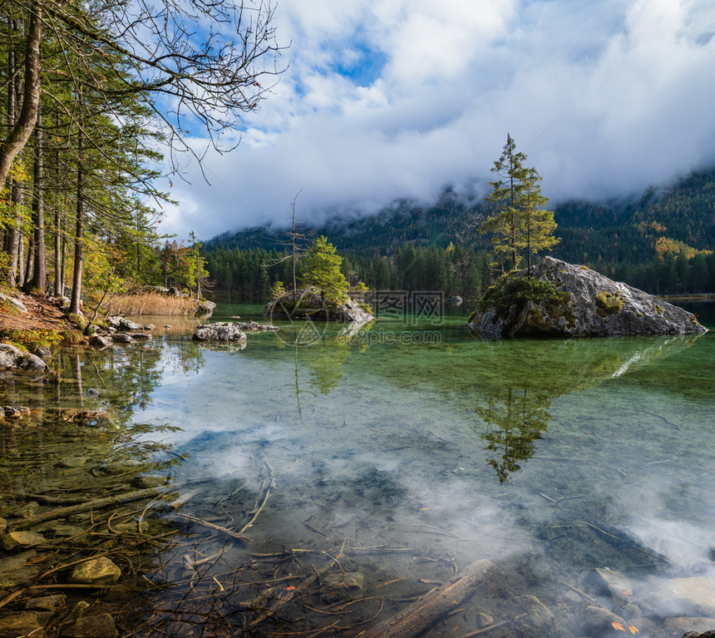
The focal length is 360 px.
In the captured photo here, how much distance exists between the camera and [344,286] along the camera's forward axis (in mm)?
30516

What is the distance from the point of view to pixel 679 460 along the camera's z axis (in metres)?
3.91

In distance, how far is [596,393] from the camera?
6785 millimetres

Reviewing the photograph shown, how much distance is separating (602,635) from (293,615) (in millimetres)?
1590

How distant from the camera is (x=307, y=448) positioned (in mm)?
4199

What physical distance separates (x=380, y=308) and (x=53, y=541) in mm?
50455

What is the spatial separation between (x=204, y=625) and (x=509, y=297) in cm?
2014

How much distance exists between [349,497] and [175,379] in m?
5.81

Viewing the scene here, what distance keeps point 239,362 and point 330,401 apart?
4.72 metres

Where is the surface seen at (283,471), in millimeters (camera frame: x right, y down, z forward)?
(-751, 1536, 3646)

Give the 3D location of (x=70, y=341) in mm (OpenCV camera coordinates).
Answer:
(-9470, 740, 11906)

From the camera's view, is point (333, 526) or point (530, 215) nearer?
point (333, 526)

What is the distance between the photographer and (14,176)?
7711mm

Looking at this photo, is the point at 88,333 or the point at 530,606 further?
the point at 88,333

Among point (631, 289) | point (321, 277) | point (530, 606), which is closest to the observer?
point (530, 606)

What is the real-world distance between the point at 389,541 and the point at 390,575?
33cm

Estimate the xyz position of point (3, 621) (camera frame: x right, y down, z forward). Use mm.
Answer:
(-1740, 1489, 1776)

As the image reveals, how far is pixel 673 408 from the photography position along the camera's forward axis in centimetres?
586

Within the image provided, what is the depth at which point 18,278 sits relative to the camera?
16734 mm

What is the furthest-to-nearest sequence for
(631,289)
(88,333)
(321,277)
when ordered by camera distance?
(321,277)
(631,289)
(88,333)

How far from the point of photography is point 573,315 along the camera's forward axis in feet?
57.7

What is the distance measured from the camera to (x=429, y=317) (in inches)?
1432

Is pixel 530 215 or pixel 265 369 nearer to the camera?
pixel 265 369
